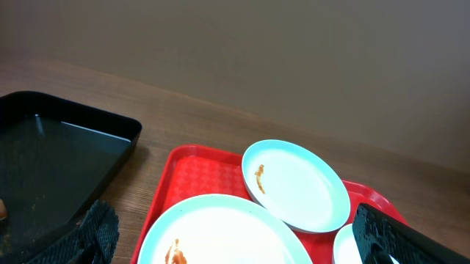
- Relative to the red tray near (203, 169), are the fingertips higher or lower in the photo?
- Lower.
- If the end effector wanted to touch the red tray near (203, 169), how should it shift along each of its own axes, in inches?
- Left: 2.0 in, down: 5.7 in, forward: 9.5 in.
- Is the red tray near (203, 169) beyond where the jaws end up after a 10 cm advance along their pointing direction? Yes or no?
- Yes.
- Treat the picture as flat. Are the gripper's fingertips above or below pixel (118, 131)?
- Below.
